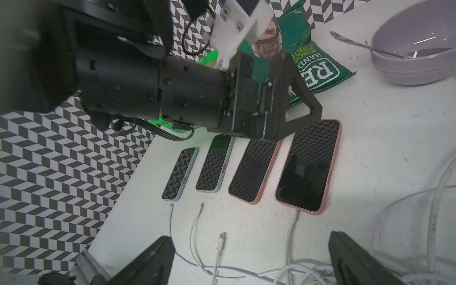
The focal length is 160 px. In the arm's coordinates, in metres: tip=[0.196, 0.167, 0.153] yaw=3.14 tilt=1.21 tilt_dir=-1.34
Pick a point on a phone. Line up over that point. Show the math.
Phone: at (309, 168)
Going straight down, the gripper lands at: (299, 262)
Gap right in the image ≈ 0.042 m
Gap up in the image ≈ 0.106 m
Image right, in the arm's axes = (cos(yaw), sin(yaw)) = (cos(3.14), sin(3.14)) = (-1.000, 0.002)
Image up, in the arm's axes = (-sin(yaw), cos(yaw)) = (-0.002, -1.000)
Move = gap right × image right + gap up × image up = 0.042 × (-1.000, 0.002) + 0.106 × (-0.002, -1.000) = (-0.042, -0.106) m
Goal = tip + move = (0.196, 0.167) + (-0.042, -0.106) = (0.154, 0.061) m
Length of the move = √((-0.042)² + (-0.106)²) = 0.114 m
Already lined up (within 0.02 m)? 0.114 ≥ 0.02, so no
